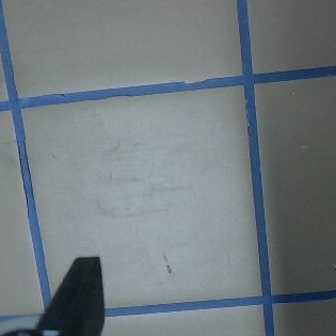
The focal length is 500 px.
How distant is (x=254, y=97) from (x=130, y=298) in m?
0.255

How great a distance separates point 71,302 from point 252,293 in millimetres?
446

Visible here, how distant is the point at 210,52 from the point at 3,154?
9.41 inches

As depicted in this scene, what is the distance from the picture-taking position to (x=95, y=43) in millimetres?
499

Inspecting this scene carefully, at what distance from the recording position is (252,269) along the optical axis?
0.533 meters

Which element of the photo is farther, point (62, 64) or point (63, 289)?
point (62, 64)

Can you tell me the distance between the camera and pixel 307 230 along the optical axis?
1.694 ft

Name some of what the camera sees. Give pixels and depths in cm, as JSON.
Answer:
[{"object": "table", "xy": [254, 316], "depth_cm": 54.5}]

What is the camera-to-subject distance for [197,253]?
21.11 inches

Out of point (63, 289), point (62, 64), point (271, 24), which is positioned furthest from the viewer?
point (62, 64)

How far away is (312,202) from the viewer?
509 millimetres

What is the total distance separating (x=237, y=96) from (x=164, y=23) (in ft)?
0.333

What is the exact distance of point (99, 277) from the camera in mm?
145

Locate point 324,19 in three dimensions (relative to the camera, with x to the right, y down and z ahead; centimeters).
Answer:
(15.2, -14.4, 46.7)

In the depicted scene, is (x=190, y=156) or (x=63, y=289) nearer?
(x=63, y=289)

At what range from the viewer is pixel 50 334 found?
0.113 meters

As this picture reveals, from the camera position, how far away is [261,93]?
0.490 metres

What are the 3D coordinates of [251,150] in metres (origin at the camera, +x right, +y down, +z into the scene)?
(0.085, -0.018, 0.504)
